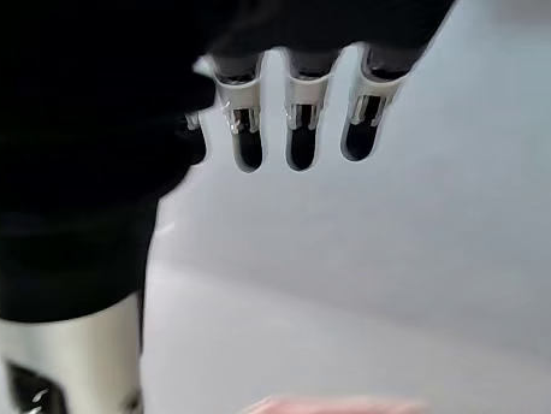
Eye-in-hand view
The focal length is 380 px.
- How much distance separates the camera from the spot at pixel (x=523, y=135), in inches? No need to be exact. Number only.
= 41
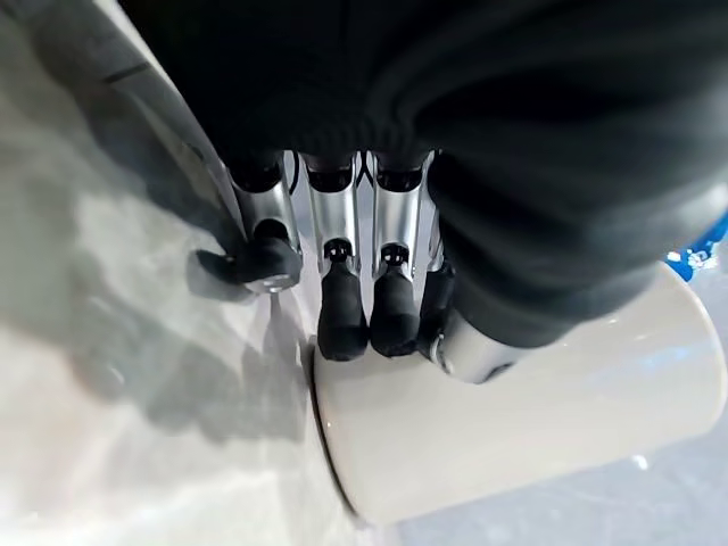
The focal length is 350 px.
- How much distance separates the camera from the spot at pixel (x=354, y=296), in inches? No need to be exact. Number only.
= 5
